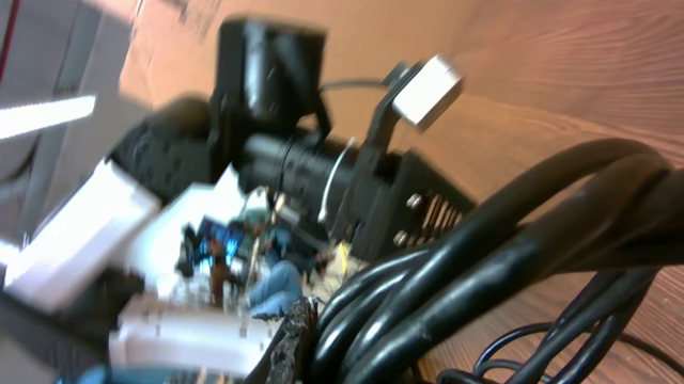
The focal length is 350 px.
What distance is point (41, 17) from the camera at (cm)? 255.8 cm.
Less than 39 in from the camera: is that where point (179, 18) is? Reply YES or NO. YES.
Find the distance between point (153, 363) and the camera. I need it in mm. 365 mm.
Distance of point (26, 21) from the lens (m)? 2.470 m.
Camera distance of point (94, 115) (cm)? 330.8 cm.
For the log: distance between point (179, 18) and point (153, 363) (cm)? 72.4 cm.
